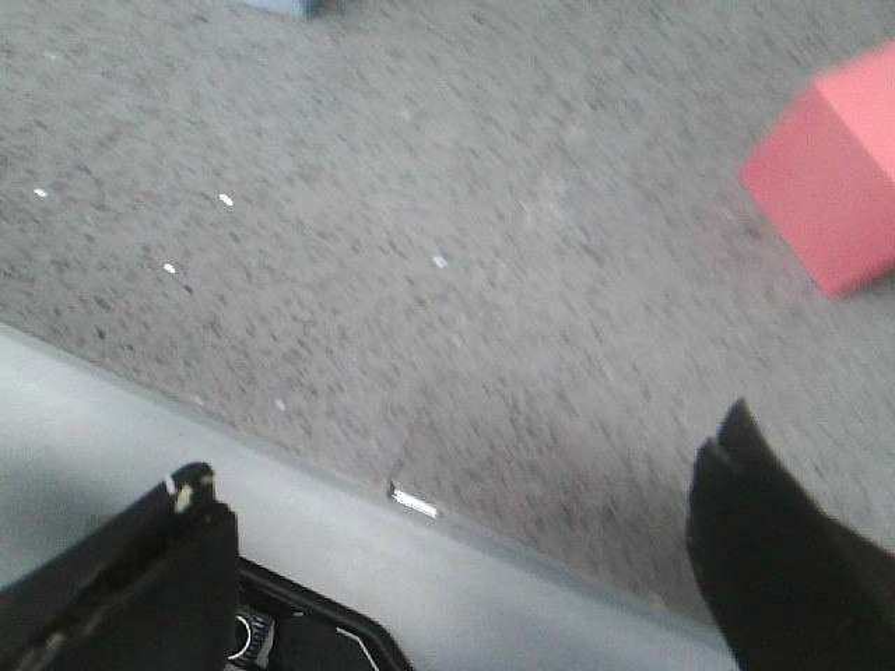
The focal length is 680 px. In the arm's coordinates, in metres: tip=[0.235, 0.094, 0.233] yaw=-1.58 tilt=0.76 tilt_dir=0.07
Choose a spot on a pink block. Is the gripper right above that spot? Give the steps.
Pink block: at (818, 174)
Where the gripper would land: (486, 554)
Error right in the picture ≈ 0.117 m
Error up in the picture ≈ 0.114 m
Picture right, in the arm's axes = (cos(yaw), sin(yaw)) = (cos(-1.58), sin(-1.58)) = (-0.009, -1.000)
Picture up, in the arm's axes = (-sin(yaw), cos(yaw)) = (1.000, -0.009)
Move = error right · picture right + error up · picture up = 0.117 · (-0.009, -1.000) + 0.114 · (1.000, -0.009) = (0.113, -0.118) m
Goal = tip + move = (0.235, 0.094) + (0.113, -0.118) = (0.348, -0.024) m
Length of the move = √(0.113² + (-0.118)²) = 0.163 m
Lined up (within 0.02 m)? 0.163 ≥ 0.02, so no
